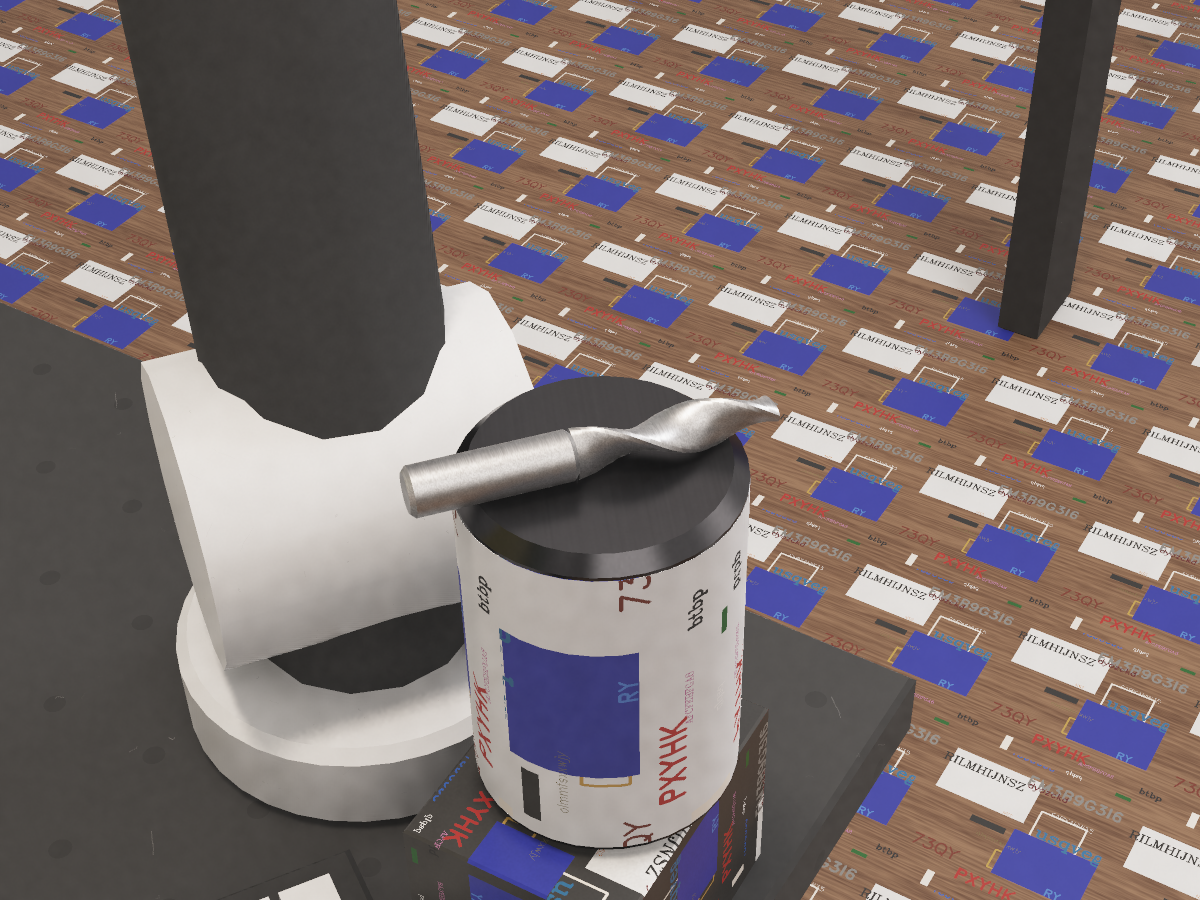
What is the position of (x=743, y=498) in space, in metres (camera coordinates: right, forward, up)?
(0.035, 0.470, -0.012)

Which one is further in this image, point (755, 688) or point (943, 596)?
point (943, 596)

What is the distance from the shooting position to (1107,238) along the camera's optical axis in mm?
2108

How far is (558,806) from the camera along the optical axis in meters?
0.510

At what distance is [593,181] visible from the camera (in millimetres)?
2211

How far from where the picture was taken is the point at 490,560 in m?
0.463

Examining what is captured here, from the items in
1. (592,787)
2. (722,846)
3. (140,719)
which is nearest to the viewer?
(592,787)

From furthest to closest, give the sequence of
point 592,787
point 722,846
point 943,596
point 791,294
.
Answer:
point 791,294 → point 943,596 → point 722,846 → point 592,787

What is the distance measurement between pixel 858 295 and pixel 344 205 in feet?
5.099

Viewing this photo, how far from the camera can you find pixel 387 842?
2.010ft

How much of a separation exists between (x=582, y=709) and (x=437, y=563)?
0.341 ft

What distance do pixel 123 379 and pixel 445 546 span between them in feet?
0.895

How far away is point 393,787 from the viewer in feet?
1.984

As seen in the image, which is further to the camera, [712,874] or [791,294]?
[791,294]

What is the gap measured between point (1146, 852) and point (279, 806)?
103.8 cm

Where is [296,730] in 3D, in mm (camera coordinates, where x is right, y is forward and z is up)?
(-94, 602, -87)

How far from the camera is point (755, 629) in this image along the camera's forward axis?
679 millimetres

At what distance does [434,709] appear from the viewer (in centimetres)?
60.8

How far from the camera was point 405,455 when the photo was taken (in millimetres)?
559

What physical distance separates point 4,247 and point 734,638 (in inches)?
70.74

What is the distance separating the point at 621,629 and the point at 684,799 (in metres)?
0.074

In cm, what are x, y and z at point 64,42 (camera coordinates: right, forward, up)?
(-68.2, 247.4, 51.9)
